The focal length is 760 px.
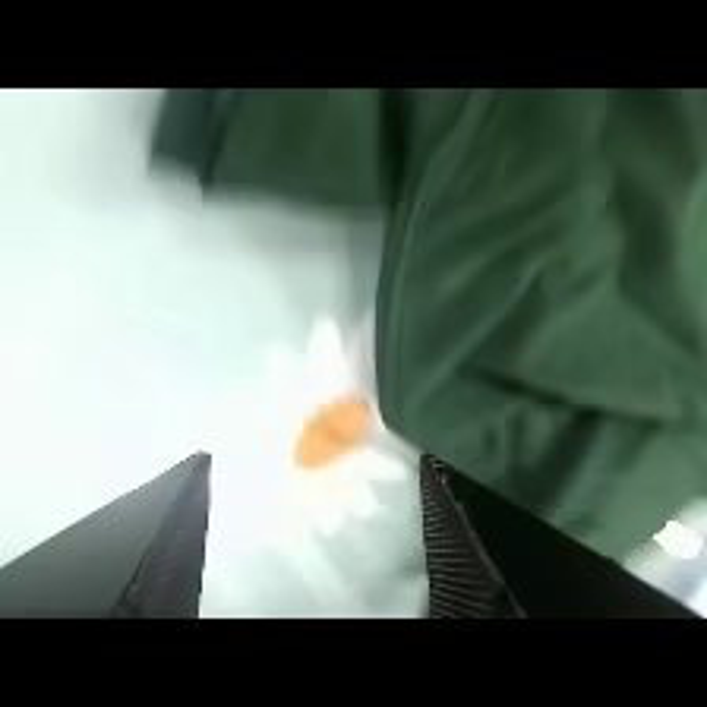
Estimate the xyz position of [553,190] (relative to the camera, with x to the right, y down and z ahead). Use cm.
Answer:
(8.9, -6.9, 30.0)

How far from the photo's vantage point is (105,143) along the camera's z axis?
19.9 centimetres

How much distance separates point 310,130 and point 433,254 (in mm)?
80

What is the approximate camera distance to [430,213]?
0.27 meters

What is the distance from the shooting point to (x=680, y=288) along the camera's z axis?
0.39m

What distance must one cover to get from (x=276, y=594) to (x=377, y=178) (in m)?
0.20

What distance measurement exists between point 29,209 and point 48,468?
0.278ft

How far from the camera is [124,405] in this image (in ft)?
0.80

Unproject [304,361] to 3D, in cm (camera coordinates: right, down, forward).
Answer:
(-0.9, -0.2, 27.7)

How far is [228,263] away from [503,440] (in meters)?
0.20

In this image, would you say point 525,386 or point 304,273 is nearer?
point 304,273

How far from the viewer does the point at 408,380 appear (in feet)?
1.02

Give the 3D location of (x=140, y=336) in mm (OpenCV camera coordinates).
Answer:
(-58, -9, 233)

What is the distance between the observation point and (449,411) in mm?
343

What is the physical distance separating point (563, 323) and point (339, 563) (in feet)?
0.51

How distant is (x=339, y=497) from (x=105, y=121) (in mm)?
191

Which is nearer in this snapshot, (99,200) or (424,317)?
(99,200)

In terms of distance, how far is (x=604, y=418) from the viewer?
0.42m

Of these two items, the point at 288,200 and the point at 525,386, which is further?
the point at 525,386

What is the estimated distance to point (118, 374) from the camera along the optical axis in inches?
9.26

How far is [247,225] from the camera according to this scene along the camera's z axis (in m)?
0.23
